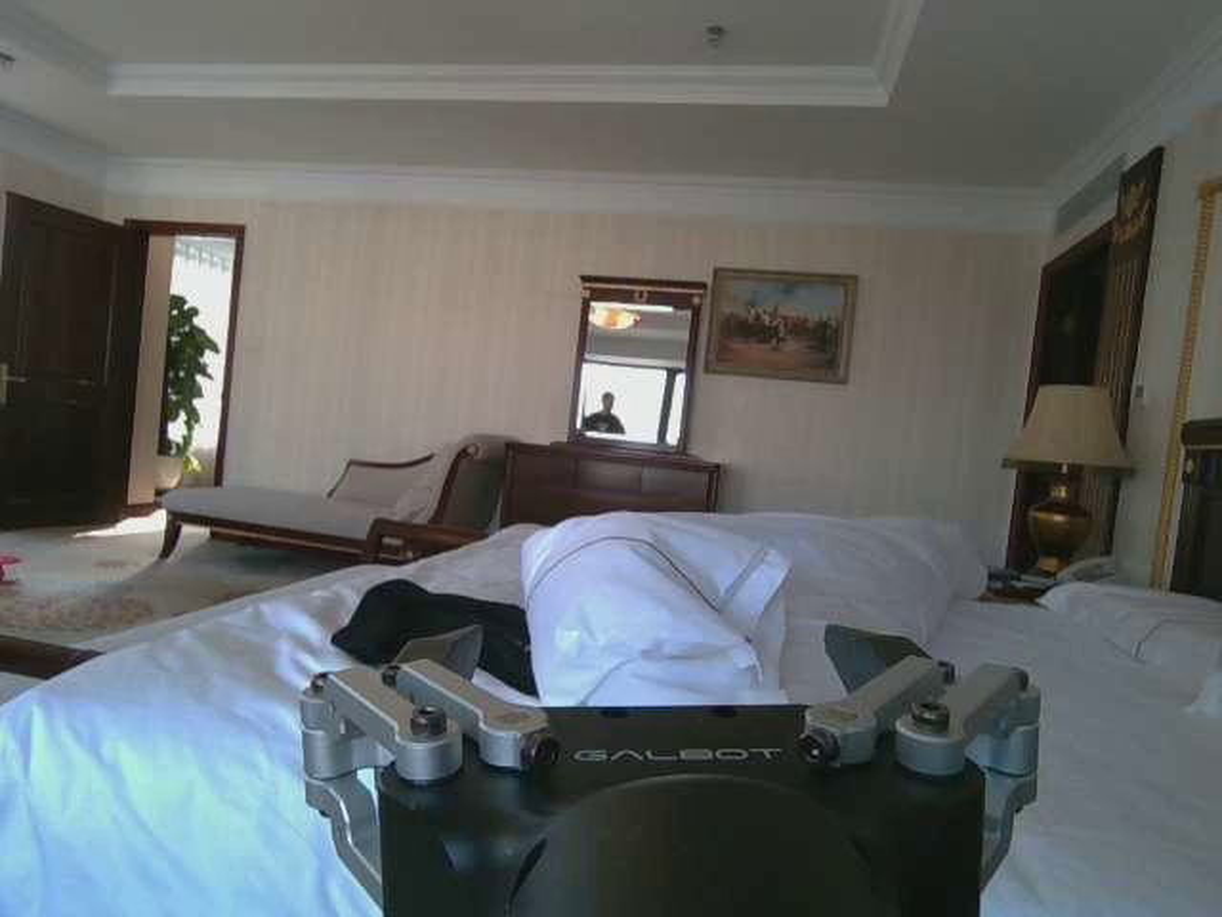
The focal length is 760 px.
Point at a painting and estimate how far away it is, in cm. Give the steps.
Position in the image: (783, 325)
Endpoints: (713, 318), (850, 330)
Size in pixels = sqrt((850 - 713)^2 + (330 - 318)^2) = 138 px
Physical size ≈ 75.6 cm
Depth = focal length * physical size / size in pixels = 760 * 75.6 / 138 = 416.3 cm
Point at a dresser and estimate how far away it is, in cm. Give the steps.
Position in the image: (558, 482)
Endpoints: (506, 484), (718, 484)
Size in pixels = 718 - 506 = 212 px
Physical size ≈ 112.5 cm
Depth = focal length * physical size / size in pixels = 760 * 112.5 / 212 = 403.3 cm
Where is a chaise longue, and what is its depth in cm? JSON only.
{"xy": [430, 505], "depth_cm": 388.6}
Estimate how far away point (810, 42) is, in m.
2.982
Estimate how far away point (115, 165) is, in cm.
501.8
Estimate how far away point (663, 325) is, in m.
4.304
